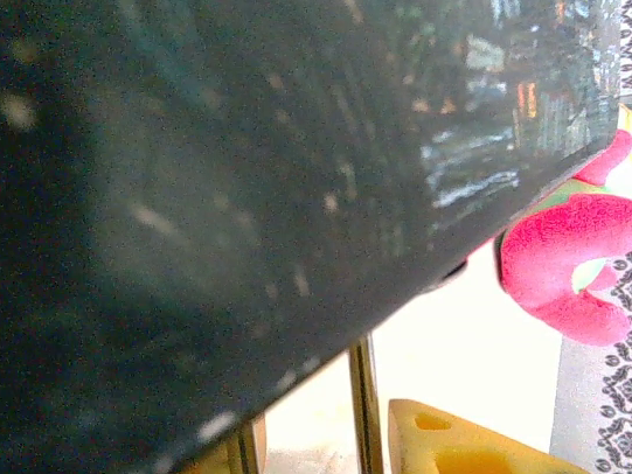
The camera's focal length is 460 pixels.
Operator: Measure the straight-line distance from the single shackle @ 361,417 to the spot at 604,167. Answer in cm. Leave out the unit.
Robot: 29.4
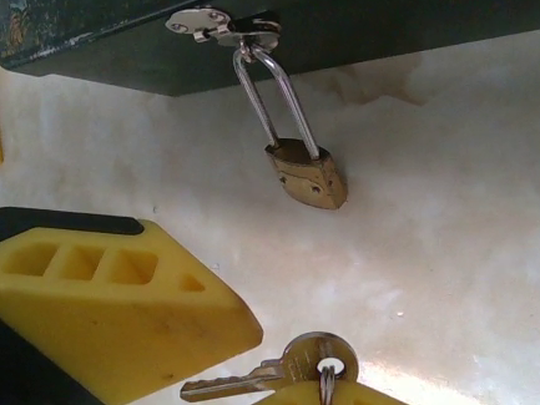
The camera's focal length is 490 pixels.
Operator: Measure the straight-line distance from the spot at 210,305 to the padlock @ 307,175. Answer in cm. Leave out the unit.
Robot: 9.6
